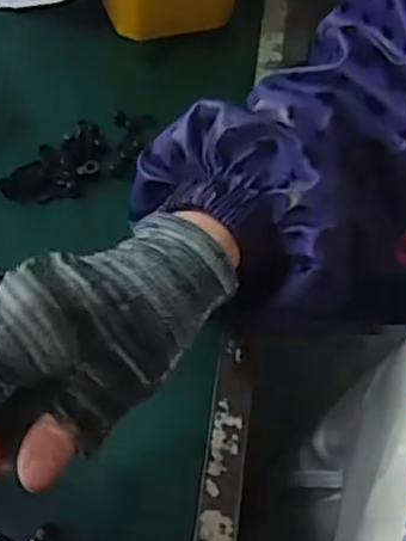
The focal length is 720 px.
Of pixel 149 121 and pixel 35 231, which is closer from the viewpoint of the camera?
pixel 35 231

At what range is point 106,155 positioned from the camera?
0.477m

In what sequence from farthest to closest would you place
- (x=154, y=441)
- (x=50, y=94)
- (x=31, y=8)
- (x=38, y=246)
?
(x=31, y=8), (x=50, y=94), (x=38, y=246), (x=154, y=441)

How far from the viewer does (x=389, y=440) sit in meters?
0.293

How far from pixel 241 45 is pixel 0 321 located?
0.397 m

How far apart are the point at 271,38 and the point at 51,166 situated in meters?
0.215

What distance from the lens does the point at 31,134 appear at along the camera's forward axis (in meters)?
0.478

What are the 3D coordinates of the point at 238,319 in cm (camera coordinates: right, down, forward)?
(1.6, 2.3, 33.4)

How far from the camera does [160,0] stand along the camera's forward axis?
0.524 meters

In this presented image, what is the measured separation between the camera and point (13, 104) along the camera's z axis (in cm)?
48.7

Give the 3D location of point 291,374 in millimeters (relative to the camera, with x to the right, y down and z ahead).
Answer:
(57, 67, 473)

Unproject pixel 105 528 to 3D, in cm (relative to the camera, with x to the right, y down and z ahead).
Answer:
(-4.7, 12.2, 33.8)

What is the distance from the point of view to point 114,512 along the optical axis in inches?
13.49

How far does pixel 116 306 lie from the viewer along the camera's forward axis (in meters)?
0.258

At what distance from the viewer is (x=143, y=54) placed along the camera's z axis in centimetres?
54.4

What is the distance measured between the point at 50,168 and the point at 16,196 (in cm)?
3.1

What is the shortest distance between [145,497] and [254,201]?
0.512ft

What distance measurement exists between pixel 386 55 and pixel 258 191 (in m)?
0.095

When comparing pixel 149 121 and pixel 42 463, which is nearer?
pixel 42 463

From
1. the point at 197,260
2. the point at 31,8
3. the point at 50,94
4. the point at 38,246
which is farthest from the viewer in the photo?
the point at 31,8

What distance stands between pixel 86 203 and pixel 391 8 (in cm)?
21.0

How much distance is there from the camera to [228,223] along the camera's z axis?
11.64 inches

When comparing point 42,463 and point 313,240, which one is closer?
point 42,463
